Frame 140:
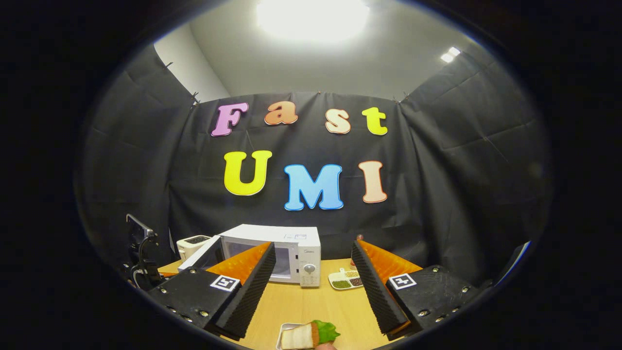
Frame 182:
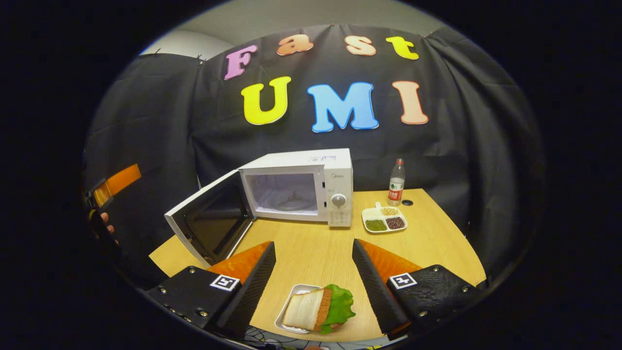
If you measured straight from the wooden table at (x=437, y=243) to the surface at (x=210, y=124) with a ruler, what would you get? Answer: 1370 millimeters.
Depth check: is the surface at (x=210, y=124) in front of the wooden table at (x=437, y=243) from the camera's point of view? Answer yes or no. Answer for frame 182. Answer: No.
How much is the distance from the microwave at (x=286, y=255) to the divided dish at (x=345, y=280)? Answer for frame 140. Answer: 281 millimeters.
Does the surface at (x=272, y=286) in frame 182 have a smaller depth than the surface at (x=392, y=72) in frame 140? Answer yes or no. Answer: Yes.
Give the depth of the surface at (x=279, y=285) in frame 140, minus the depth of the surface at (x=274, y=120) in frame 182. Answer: -293 millimeters.
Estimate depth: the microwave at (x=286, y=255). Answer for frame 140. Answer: 569 millimeters.
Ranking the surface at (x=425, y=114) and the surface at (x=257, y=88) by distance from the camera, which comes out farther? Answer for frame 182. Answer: The surface at (x=257, y=88).
